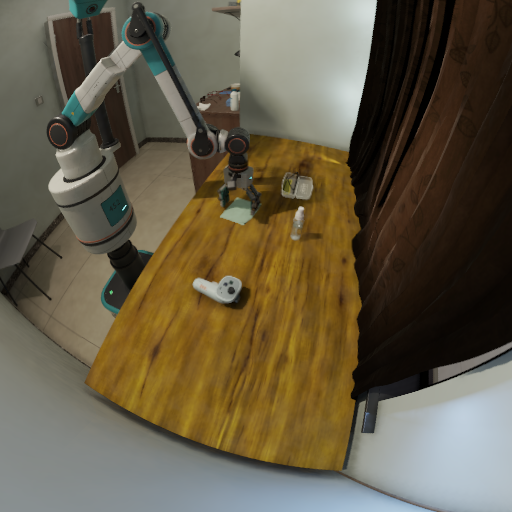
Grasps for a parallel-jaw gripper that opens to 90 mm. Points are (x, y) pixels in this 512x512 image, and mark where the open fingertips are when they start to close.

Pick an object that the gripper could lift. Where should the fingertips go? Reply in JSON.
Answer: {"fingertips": [[290, 216], [308, 217]]}

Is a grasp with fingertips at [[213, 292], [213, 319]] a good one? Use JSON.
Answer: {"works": false, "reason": "finger_hits_object"}

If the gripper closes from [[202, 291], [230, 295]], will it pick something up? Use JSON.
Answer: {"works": false, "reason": "too_narrow"}

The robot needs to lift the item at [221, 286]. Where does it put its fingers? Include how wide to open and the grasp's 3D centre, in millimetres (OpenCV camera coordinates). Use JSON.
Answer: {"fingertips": [[215, 307], [218, 280]], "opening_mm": 82, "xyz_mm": [-104, 99, 613]}

